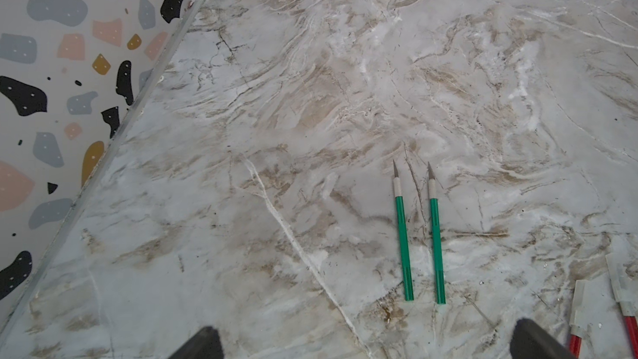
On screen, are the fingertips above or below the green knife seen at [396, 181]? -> below
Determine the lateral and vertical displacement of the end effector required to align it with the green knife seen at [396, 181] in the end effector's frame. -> 37 millimetres to the right, then 58 millimetres down
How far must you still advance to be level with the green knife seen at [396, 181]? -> 210 millimetres
